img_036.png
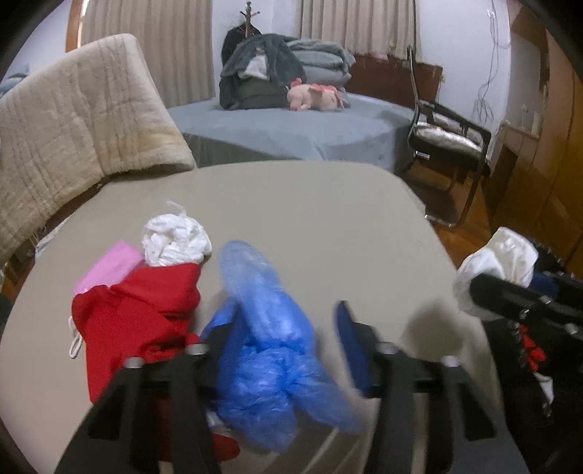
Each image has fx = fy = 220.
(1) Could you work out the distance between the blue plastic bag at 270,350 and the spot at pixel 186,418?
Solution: Approximately 62 millimetres.
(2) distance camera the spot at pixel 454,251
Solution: Approximately 931 millimetres.
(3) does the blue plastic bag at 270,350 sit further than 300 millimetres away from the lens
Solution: No.
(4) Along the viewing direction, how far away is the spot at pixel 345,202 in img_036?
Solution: Approximately 258 millimetres.
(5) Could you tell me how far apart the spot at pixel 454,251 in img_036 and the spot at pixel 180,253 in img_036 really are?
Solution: Approximately 1204 millimetres.
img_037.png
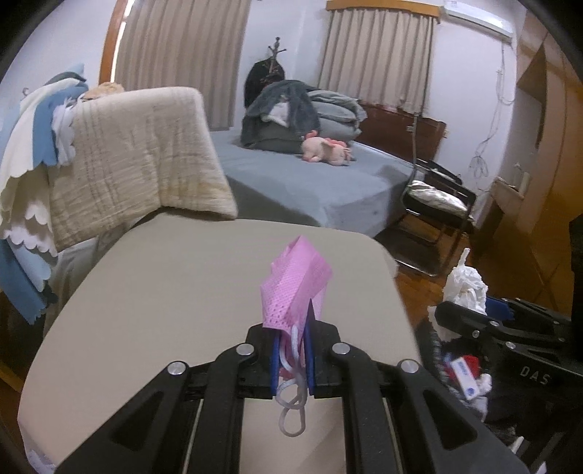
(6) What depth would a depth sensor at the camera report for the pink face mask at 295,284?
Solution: Approximately 106 millimetres.
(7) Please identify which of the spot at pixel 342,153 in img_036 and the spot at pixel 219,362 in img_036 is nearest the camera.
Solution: The spot at pixel 219,362 in img_036.
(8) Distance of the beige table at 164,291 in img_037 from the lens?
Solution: Approximately 301 millimetres.
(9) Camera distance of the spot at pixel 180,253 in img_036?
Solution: Approximately 163 millimetres.
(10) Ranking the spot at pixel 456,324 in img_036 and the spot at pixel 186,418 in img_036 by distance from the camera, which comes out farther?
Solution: The spot at pixel 456,324 in img_036.
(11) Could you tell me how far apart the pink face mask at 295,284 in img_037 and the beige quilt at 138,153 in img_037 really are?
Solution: Approximately 429 millimetres.
